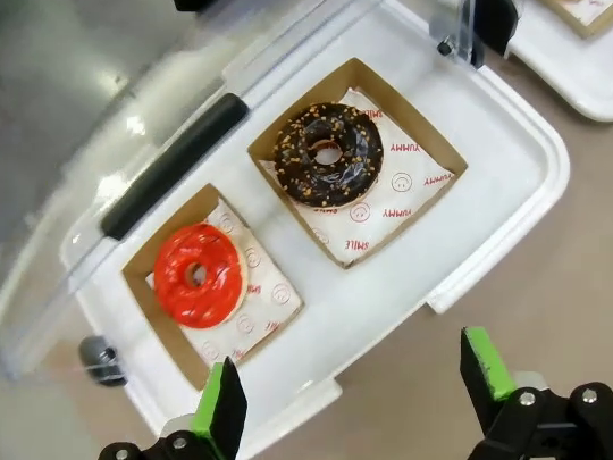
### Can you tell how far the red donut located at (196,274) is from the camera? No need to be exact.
14 inches from the camera.

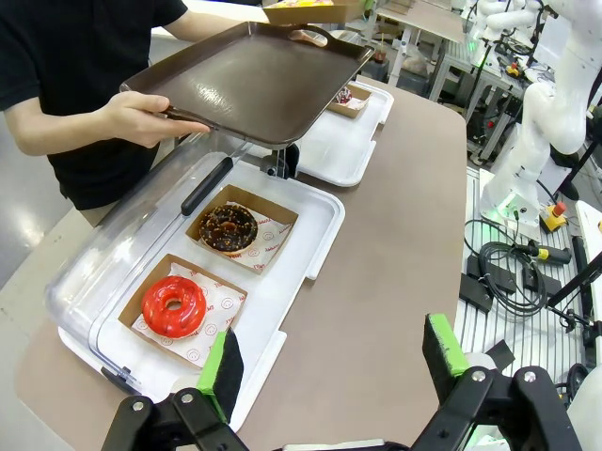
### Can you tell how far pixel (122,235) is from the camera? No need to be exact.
13 inches from the camera.

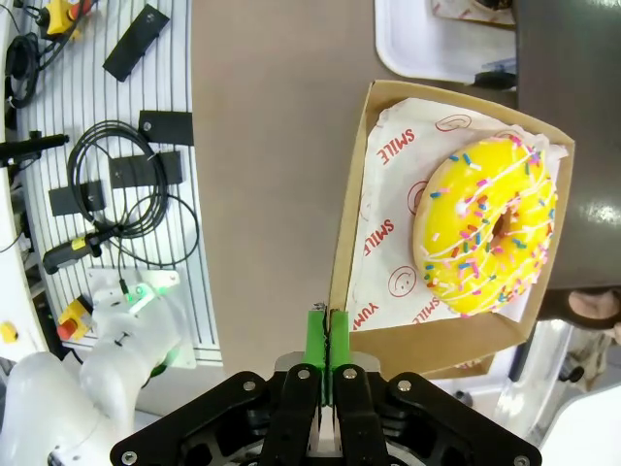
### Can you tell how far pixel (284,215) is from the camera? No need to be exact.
19 inches from the camera.

